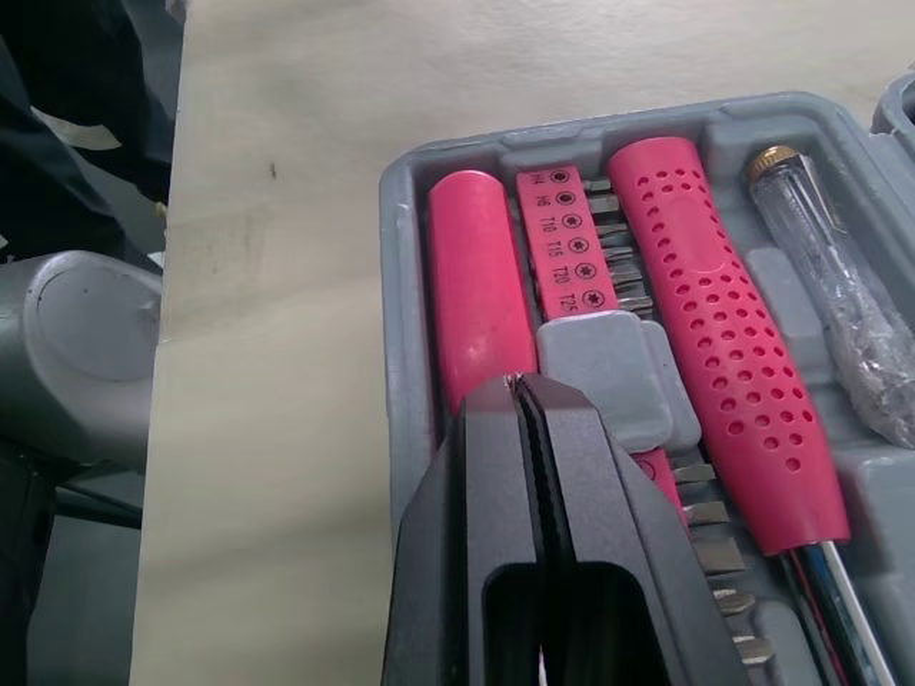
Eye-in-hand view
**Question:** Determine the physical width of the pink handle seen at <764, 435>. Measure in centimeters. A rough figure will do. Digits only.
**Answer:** 2

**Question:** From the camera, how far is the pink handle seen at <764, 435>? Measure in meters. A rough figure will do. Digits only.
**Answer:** 0.10

